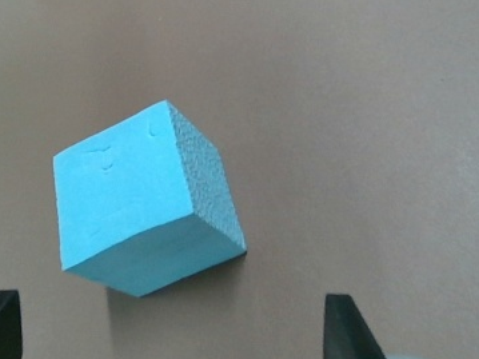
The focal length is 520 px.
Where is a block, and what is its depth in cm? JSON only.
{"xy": [148, 199], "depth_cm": 21.0}
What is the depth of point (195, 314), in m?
0.240
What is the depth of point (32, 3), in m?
0.415
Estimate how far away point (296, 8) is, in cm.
30.0
